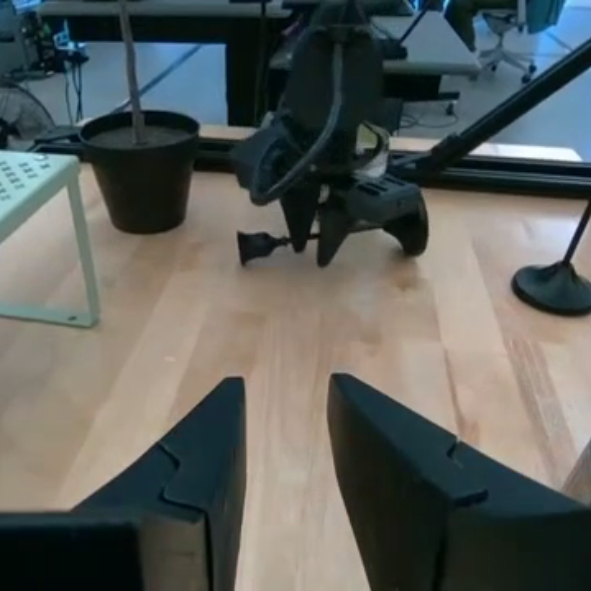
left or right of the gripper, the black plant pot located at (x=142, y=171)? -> Left, I think.
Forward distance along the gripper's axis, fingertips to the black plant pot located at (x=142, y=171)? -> About 0.415 m, forward only.
